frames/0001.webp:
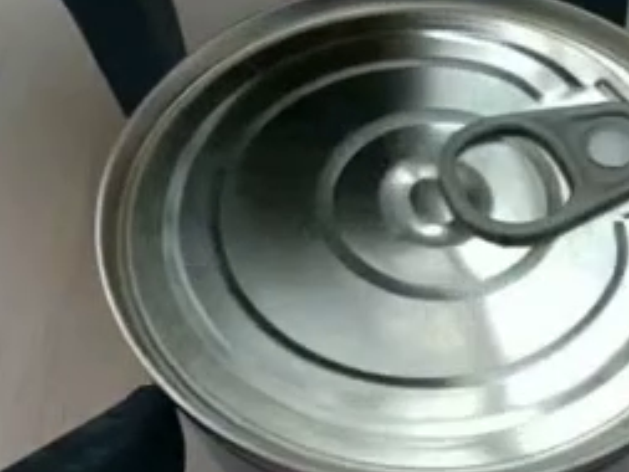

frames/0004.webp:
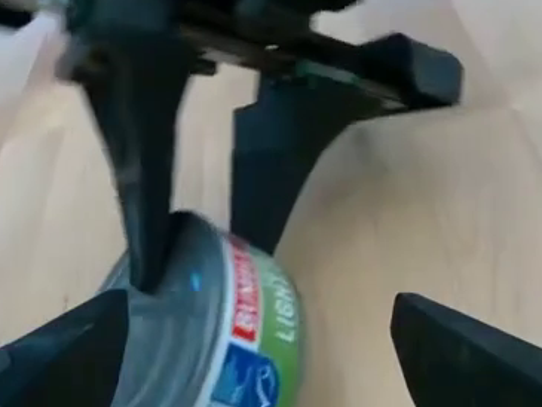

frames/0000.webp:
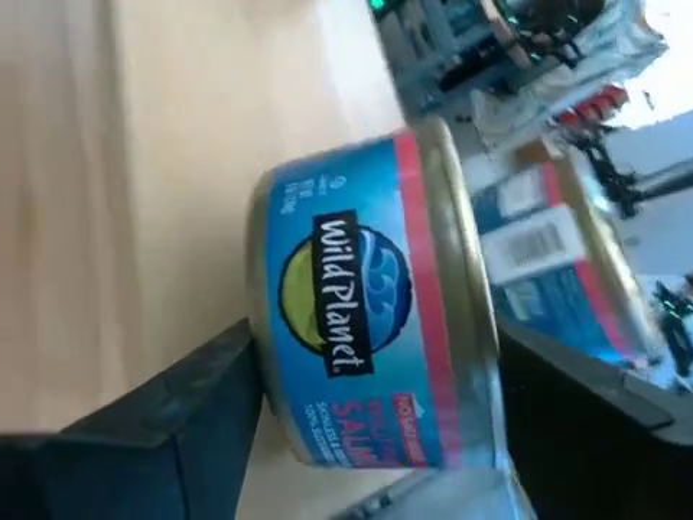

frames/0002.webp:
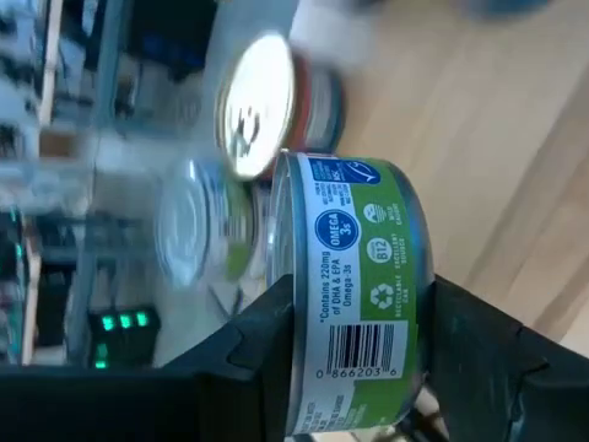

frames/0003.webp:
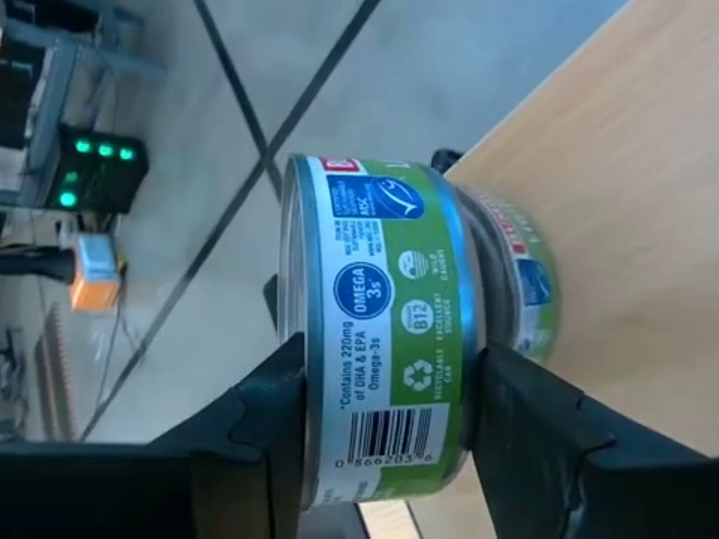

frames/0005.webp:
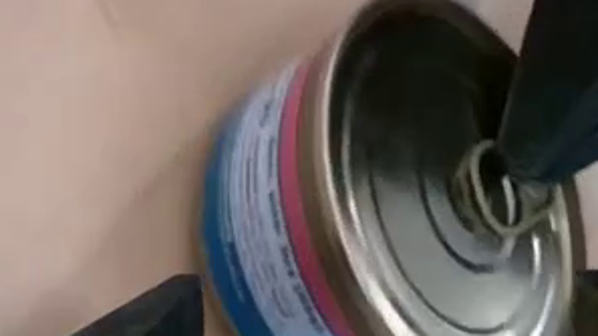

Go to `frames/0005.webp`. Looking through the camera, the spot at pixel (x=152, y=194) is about 137 mm away.
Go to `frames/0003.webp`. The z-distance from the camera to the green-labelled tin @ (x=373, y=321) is 88 mm.
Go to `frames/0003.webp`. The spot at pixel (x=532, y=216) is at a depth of 162 mm.
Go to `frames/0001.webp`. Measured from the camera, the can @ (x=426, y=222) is 107 mm away.
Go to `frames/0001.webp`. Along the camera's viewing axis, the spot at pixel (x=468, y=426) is 90 mm out.
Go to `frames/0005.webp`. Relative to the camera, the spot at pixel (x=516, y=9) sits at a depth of 255 mm.
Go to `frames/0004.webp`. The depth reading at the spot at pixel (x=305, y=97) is 168 mm.
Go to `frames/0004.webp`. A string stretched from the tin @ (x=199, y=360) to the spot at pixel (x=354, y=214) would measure 109 mm.
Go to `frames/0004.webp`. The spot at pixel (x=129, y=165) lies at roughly 141 mm from the camera.
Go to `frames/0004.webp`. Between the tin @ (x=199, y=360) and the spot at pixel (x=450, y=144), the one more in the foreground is the tin @ (x=199, y=360).
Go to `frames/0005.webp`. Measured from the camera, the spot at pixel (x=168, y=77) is 147 mm away.
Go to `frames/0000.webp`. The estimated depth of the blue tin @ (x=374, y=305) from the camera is 83 mm.
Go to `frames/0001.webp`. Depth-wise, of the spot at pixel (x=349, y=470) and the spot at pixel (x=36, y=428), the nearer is the spot at pixel (x=349, y=470).
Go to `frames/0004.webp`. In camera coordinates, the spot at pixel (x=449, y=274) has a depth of 176 mm.
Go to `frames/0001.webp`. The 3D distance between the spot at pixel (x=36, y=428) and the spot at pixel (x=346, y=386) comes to 72 mm.
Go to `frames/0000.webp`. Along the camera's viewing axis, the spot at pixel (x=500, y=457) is 92 mm out.
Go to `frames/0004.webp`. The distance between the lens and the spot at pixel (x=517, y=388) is 72 mm.
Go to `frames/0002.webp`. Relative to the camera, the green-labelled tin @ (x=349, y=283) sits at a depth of 86 mm.
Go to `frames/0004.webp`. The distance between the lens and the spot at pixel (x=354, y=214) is 202 mm.
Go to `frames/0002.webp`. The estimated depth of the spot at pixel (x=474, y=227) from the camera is 177 mm.
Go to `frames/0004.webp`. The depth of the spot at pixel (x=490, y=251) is 178 mm.
